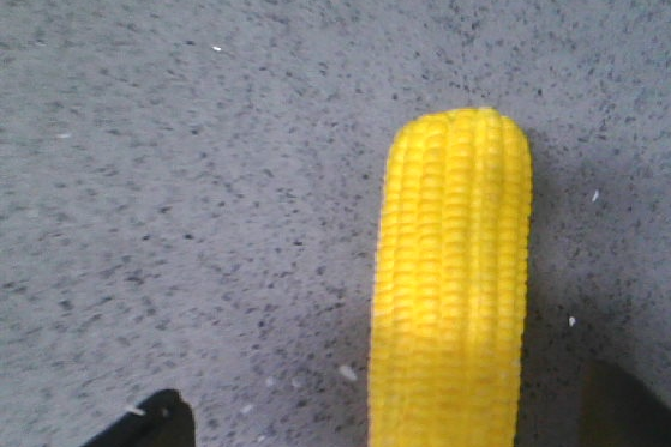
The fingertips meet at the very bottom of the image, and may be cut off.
- TCP approach distance the corn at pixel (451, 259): 0.077 metres
- left-right and up-down from the gripper's centerline to the corn: 0.019 metres right / 0.008 metres up
